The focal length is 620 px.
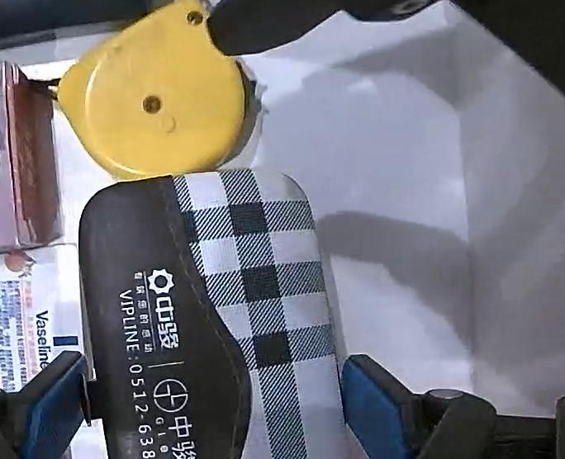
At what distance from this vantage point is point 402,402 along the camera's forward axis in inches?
4.57

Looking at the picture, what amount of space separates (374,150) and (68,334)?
0.389 ft

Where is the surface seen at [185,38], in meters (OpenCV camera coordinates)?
(-0.030, -0.060, 0.186)

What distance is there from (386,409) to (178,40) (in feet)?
0.419

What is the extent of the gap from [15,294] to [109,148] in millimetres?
54

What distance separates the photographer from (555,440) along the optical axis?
0.302 ft

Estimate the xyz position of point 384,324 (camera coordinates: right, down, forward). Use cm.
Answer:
(3.6, 3.3, 21.2)

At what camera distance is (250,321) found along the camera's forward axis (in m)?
0.144

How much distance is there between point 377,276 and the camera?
0.694 ft

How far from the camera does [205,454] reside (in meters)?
0.132

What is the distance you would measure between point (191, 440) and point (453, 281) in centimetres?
11.9

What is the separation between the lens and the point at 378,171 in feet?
0.695

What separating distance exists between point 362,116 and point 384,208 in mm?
33

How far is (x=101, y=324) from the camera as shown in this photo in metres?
0.135

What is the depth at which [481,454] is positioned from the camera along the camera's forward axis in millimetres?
88

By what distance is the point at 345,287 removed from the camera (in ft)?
0.692

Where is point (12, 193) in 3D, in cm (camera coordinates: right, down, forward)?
(-8.2, -1.1, 17.5)
